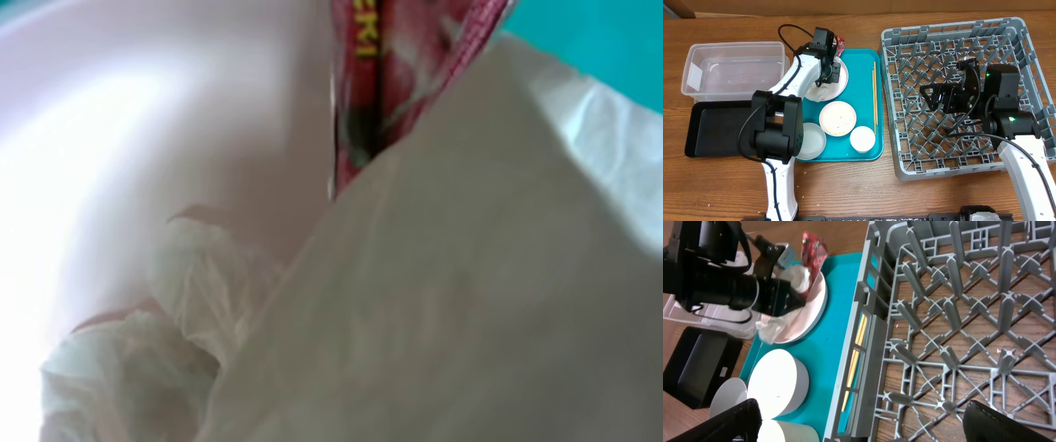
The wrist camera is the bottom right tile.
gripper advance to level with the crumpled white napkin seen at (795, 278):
0.351 metres
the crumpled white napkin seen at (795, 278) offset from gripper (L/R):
left 0.131 metres
